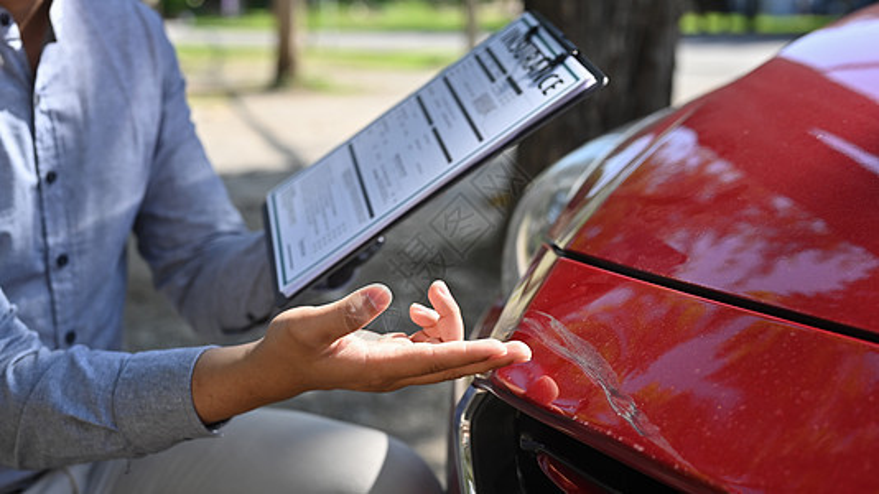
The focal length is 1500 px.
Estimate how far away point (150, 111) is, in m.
1.41
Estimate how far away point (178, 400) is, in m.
1.12
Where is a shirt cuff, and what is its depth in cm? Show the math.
Pixel: (158, 399)
Edges: (152, 452), (167, 349)
Size in pixels = sqrt((167 - 152)**2 + (452 - 349)**2) = 104 px
True size ~ 7.8 cm
Distance = focal length * true size / size in pixels = 1500 * 7.8 / 104 = 112.5 cm
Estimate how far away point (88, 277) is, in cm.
133.6
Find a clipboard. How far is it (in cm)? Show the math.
Pixel: (422, 147)
Edges: (270, 256), (570, 45)
Size in pixels = sqrt((570 - 270)**2 + (256 - 45)**2) = 367 px
True size ~ 30.3 cm
Distance = focal length * true size / size in pixels = 1500 * 30.3 / 367 = 123.8 cm
